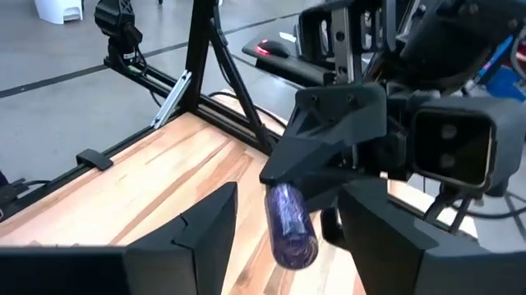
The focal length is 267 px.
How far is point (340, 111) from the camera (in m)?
0.16
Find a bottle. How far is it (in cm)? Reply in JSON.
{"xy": [289, 220], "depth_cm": 10.0}
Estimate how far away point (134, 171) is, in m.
0.49
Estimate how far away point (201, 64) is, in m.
0.60
